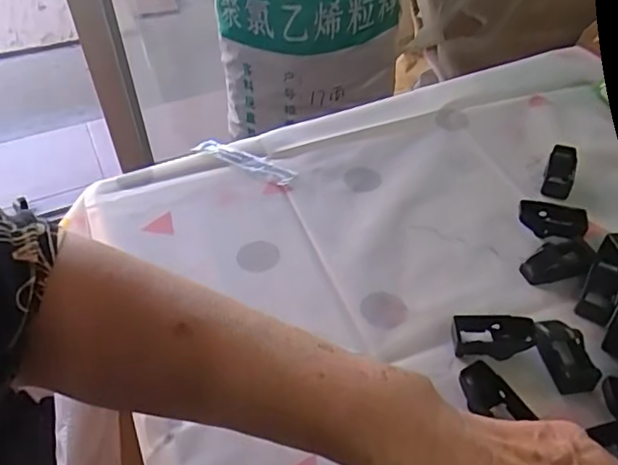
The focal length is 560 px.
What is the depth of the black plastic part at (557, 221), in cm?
43.6
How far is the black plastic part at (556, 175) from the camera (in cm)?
47.5
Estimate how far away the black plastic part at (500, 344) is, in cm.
36.1
